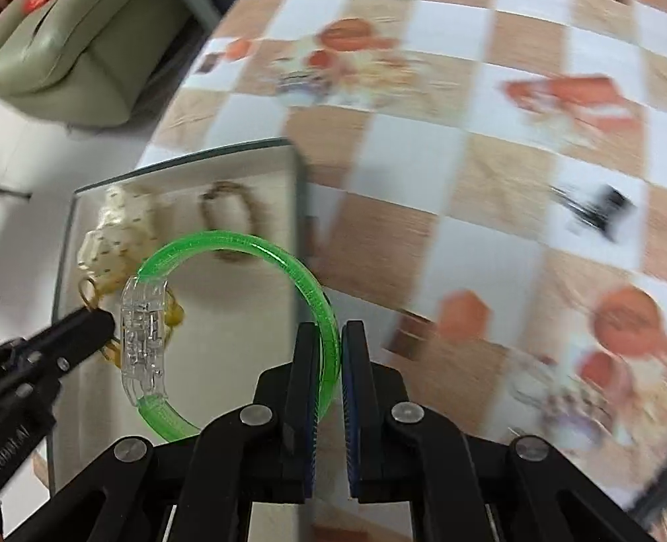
What's the range from the camera to the point at x=182, y=146? A rough figure will do.
The camera is 32 cm from the point at x=182, y=146.
What's the range from the camera to the point at x=63, y=428? A rough figure will do.
The camera is 28 cm from the point at x=63, y=428.
What's the range from the camera to the point at x=334, y=238? A rough figure will do.
The camera is 26 cm from the point at x=334, y=238.
What's the range from the camera to the point at x=560, y=71? A rough figure will do.
The camera is 24 cm from the point at x=560, y=71.
What's the range from the camera to the point at x=379, y=5? A rough figure will do.
The camera is 30 cm from the point at x=379, y=5.
What's the range from the camera to the point at x=101, y=119? A rough figure will do.
The camera is 98 cm from the point at x=101, y=119.
what depth is the point at x=239, y=158 at
A rough figure will do.
Roughly 27 cm from the viewpoint.
How much is the distance from the point at x=379, y=5 to the point at x=239, y=158? A rough figure will do.
19 cm or so.
